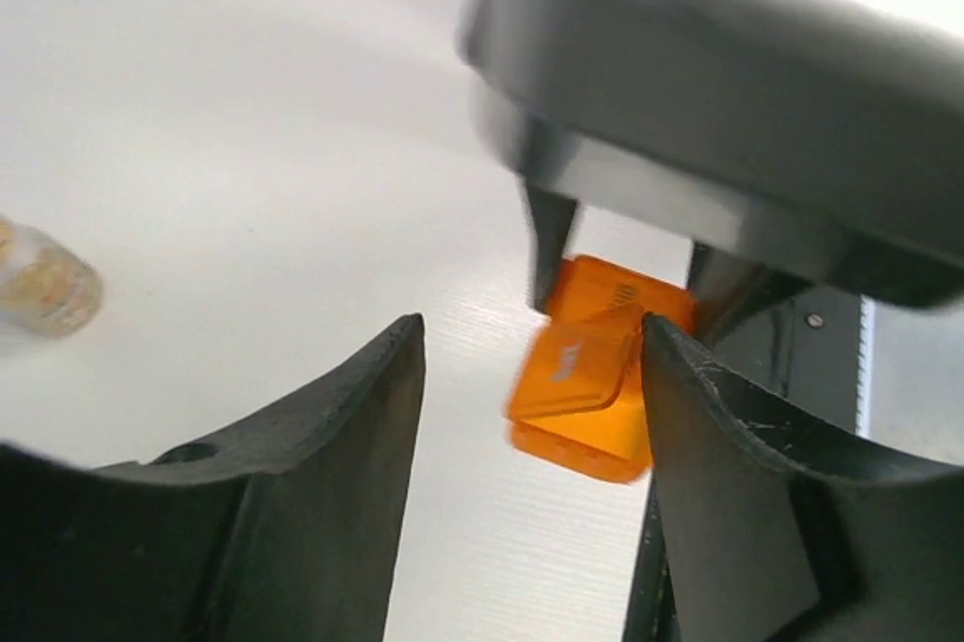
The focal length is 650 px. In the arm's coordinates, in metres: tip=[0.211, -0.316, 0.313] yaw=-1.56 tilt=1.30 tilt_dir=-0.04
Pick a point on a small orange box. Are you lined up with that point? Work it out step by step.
Small orange box: at (577, 412)
Going straight down, the gripper lands at: (515, 359)
Error right in the picture ≈ 0.016 m
Error up in the picture ≈ -0.013 m
Picture right, in the arm's axes = (cos(yaw), sin(yaw)) = (cos(-1.56), sin(-1.56)) = (0.011, -1.000)
Picture up, in the arm's axes = (-sin(yaw), cos(yaw)) = (1.000, 0.011)
Move = error right × picture right + error up × picture up = 0.016 × (0.011, -1.000) + (-0.013) × (1.000, 0.011) = (-0.013, -0.016) m
New position = tip + move = (0.211, -0.316) + (-0.013, -0.016) = (0.198, -0.332) m
Length of the move = √((-0.013)² + (-0.016)²) = 0.021 m
Lined up (within 0.02 m)? 0.021 ≥ 0.02, so no
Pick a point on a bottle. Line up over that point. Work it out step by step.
Bottle: at (50, 291)
Going straight down, the gripper lands at: (515, 359)
Error right in the picture ≈ -0.241 m
Error up in the picture ≈ 0.087 m
Picture right, in the arm's axes = (cos(yaw), sin(yaw)) = (cos(-1.56), sin(-1.56)) = (0.011, -1.000)
Picture up, in the arm's axes = (-sin(yaw), cos(yaw)) = (1.000, 0.011)
Move = error right × picture right + error up × picture up = -0.241 × (0.011, -1.000) + 0.087 × (1.000, 0.011) = (0.084, 0.242) m
New position = tip + move = (0.211, -0.316) + (0.084, 0.242) = (0.295, -0.074) m
Length of the move = √(0.084² + 0.242²) = 0.256 m
Already lined up (within 0.02 m)? 0.256 ≥ 0.02, so no
